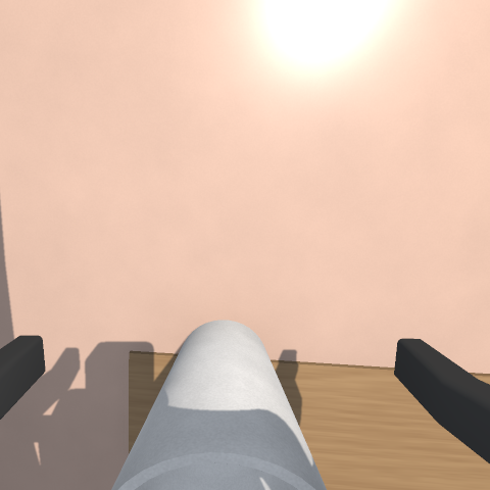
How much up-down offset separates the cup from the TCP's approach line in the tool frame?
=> down: 14 millimeters
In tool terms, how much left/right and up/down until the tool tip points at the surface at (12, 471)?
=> left: 126 millimeters, down: 123 millimeters
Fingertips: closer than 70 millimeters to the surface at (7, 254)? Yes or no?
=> no
